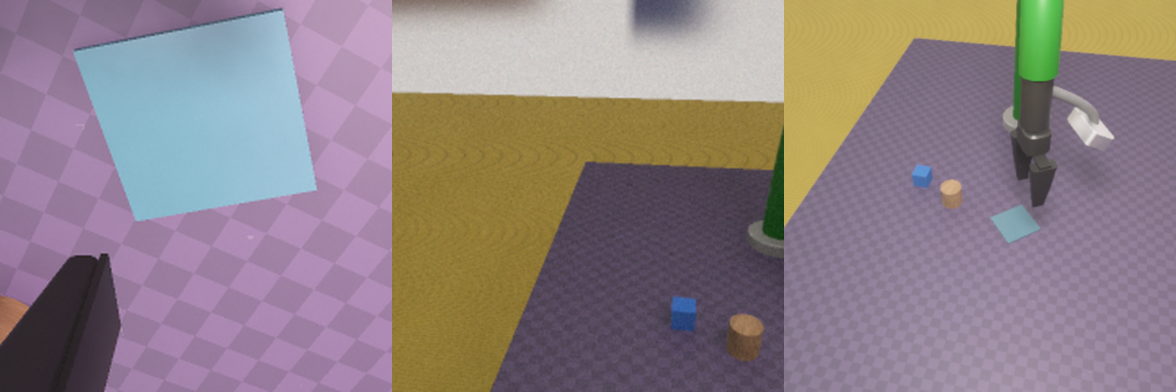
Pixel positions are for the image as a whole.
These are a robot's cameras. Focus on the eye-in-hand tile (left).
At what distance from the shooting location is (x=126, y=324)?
0.255 m

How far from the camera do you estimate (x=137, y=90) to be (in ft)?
0.640

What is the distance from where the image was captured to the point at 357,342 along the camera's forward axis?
0.252m

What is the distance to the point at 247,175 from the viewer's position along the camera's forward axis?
0.686 ft

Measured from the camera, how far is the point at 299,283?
0.777 ft
